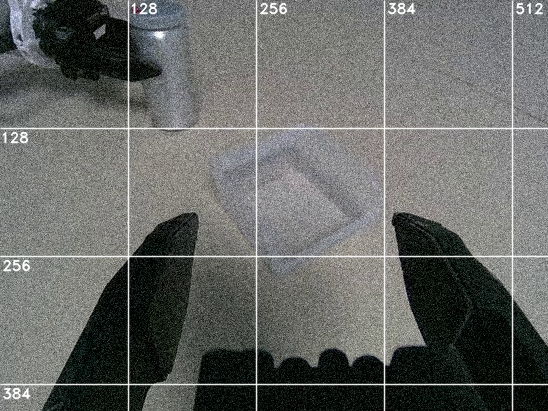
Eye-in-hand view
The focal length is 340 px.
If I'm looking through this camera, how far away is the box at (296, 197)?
28.8 centimeters
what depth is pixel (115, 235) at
26.1 centimeters
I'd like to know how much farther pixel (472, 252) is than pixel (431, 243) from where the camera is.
15.0 centimeters
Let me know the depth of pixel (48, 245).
25.5 centimeters
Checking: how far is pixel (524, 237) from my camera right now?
25.3 centimeters
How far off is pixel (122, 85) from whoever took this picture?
42.0 centimeters
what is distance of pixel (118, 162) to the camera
32.2 centimeters
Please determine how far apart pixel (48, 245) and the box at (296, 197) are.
19.8 centimeters
